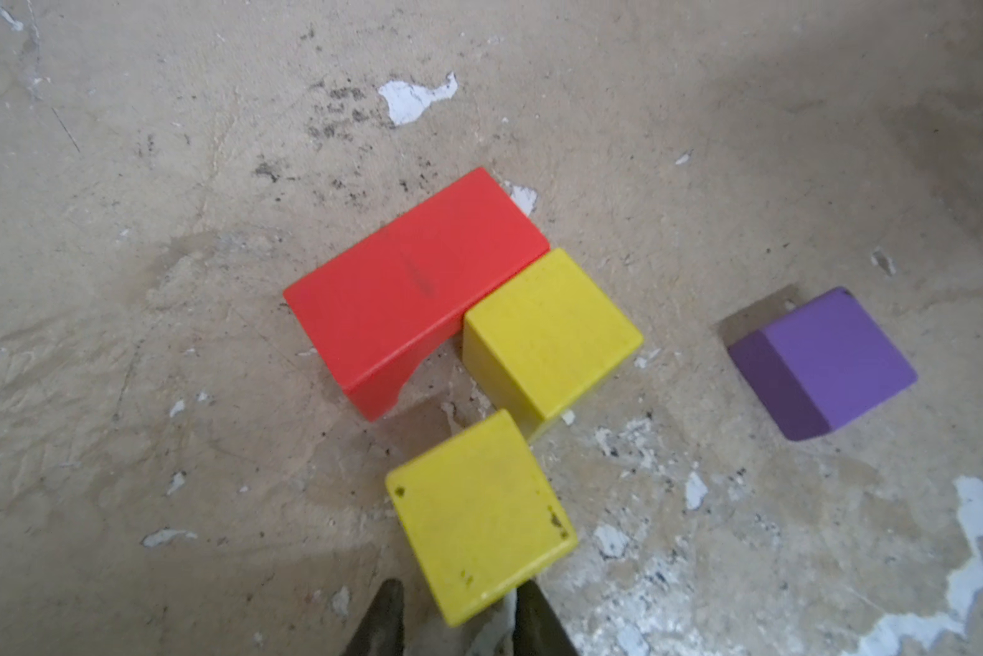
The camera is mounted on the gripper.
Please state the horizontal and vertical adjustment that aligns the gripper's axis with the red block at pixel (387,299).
1.5 cm left and 5.7 cm up
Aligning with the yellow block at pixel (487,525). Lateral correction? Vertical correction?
0.7 cm right and 2.5 cm up
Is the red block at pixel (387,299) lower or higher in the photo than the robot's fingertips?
higher
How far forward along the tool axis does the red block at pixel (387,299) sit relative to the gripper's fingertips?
3.3 cm
